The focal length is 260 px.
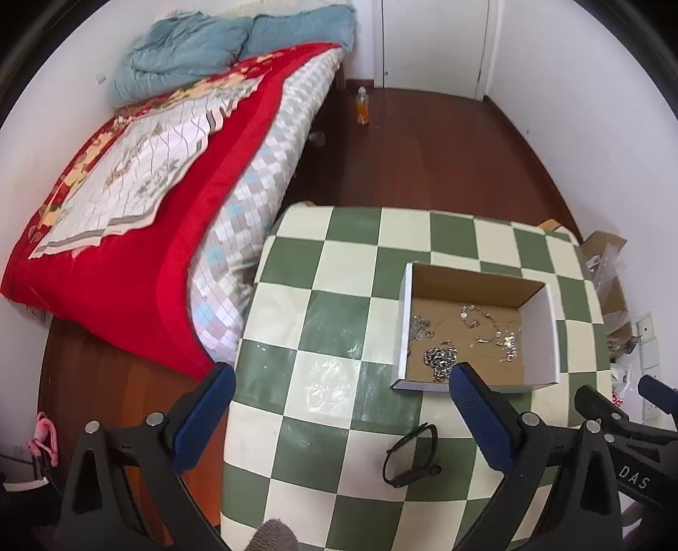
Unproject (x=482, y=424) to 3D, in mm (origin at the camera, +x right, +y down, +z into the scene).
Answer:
(50, 48, 73)

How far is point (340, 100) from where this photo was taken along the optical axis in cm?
150.5

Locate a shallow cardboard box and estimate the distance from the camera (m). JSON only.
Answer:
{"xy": [543, 339], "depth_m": 0.225}

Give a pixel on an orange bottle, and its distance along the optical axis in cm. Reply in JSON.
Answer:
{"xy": [362, 106], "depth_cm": 120.9}

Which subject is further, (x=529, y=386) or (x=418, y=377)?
(x=418, y=377)

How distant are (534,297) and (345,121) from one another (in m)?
1.493

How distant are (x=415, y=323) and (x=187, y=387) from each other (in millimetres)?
750

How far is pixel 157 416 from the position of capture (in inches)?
2.47

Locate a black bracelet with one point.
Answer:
(409, 456)

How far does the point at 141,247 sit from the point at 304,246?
0.859ft

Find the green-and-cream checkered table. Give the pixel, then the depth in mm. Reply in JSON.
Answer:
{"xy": [339, 407], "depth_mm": 261}

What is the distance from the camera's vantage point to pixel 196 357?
13.88 inches

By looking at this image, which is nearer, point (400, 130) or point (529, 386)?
point (529, 386)

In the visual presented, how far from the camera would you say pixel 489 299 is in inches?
11.32

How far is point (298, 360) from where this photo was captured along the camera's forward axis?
11.32 inches

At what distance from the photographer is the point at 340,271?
0.338m

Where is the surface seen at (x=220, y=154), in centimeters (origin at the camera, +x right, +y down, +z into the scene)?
(-23.7, -26.4, 42.6)

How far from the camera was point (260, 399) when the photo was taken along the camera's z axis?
26.8cm

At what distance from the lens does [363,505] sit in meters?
0.205

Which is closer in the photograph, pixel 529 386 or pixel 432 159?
pixel 529 386

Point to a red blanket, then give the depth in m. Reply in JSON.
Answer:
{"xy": [140, 254], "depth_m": 0.310}

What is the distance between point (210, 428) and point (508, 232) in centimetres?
44.4
